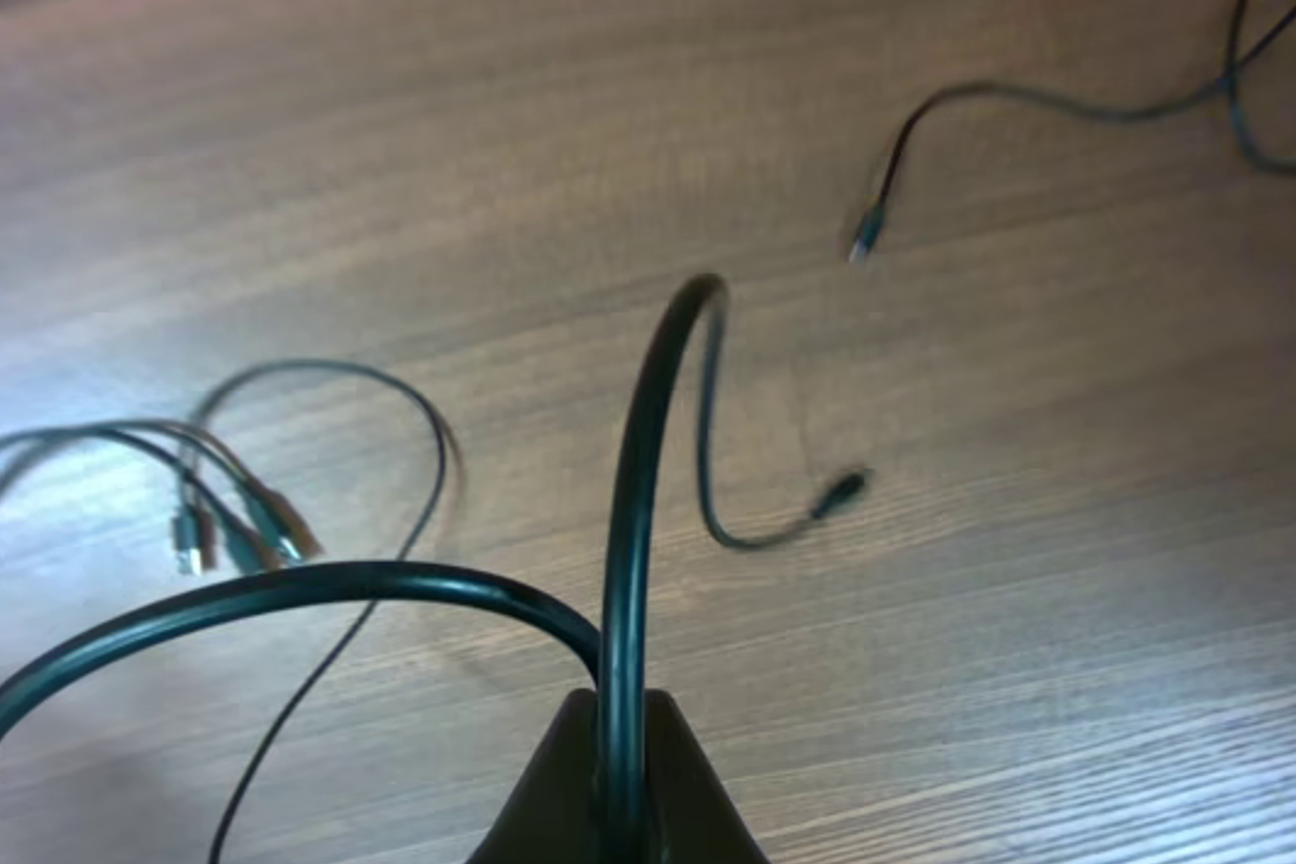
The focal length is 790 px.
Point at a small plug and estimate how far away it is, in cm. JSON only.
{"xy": [194, 521], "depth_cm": 39.5}
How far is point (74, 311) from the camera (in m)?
0.398
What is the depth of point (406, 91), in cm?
39.7
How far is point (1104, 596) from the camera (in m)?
0.389
